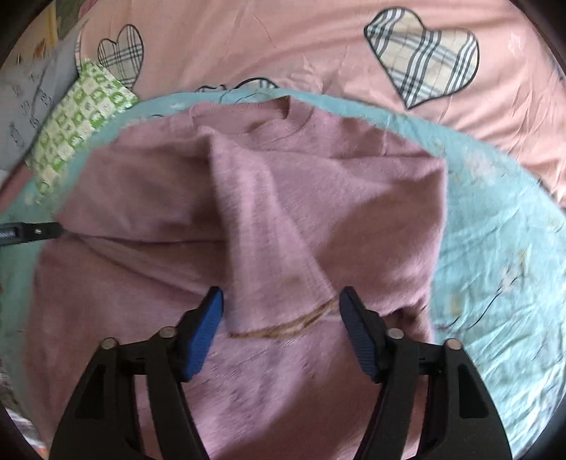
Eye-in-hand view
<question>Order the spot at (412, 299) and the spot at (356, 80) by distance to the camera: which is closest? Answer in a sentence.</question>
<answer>Of the spot at (412, 299) and the spot at (356, 80), the lower depth value goes to the spot at (412, 299).</answer>
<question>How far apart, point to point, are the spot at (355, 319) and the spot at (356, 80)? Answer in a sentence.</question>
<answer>Between the spot at (355, 319) and the spot at (356, 80), the distance is 31.7 cm.</answer>
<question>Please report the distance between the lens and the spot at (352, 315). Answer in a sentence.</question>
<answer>From the viewpoint of this photo, the spot at (352, 315) is 9.2 cm away.</answer>
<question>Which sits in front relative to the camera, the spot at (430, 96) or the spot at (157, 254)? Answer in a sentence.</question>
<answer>Looking at the spot at (430, 96) and the spot at (157, 254), the camera sits closer to the spot at (157, 254).</answer>
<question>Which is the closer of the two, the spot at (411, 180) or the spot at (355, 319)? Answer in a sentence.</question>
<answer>Between the spot at (411, 180) and the spot at (355, 319), the one closer to the camera is the spot at (355, 319).</answer>
